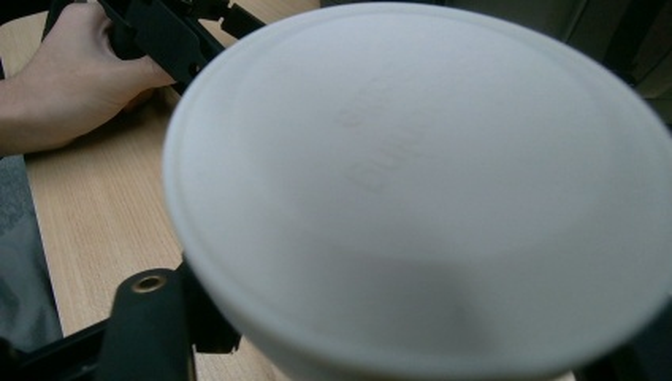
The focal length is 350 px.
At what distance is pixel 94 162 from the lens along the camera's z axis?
214 millimetres

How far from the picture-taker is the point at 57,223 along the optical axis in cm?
18.8

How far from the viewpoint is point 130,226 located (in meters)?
0.187

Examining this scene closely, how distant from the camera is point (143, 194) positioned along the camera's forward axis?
20.0 cm

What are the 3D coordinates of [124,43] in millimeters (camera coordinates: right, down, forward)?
(-119, -83, 193)

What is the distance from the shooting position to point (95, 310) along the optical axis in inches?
6.31

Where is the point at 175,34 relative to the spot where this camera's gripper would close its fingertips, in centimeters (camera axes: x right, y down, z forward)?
(-9.1, -8.7, 6.3)

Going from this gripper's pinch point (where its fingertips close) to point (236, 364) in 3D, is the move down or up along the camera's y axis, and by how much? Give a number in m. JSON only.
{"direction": "down", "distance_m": 0.067}

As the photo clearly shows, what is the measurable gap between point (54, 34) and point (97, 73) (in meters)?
0.035

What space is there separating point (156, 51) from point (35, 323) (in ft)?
0.690

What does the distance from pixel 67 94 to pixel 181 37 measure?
72 millimetres

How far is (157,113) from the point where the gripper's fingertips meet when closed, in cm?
19.7

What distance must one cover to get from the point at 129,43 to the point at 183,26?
43mm

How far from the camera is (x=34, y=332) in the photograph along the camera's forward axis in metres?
0.237

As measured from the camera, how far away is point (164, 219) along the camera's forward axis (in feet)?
0.624

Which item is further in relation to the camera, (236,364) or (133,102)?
(133,102)

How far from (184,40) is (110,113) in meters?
0.066

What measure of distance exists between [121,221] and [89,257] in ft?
0.077

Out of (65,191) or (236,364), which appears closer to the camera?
(236,364)

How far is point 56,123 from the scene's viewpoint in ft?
0.617

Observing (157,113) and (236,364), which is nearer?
(236,364)

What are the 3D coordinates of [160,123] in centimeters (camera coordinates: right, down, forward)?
(-12.1, -4.6, 23.7)

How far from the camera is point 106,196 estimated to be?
0.199 meters

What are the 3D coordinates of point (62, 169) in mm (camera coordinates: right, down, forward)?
(-168, -13, 211)
